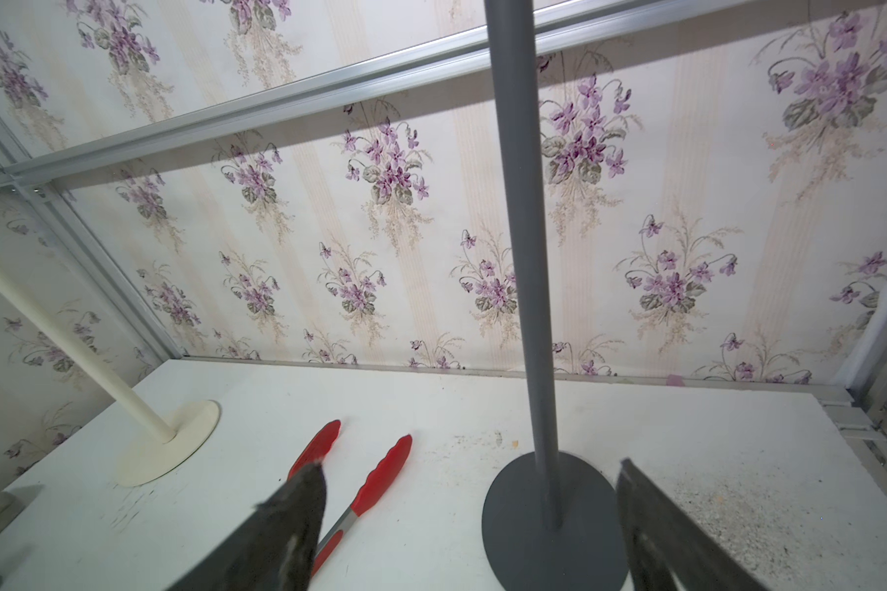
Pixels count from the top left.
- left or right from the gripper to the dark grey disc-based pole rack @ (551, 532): Right.
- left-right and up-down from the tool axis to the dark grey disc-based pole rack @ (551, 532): 3.2 inches right, 9.7 inches down.
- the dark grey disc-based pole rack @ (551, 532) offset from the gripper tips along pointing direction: 5.1 inches.
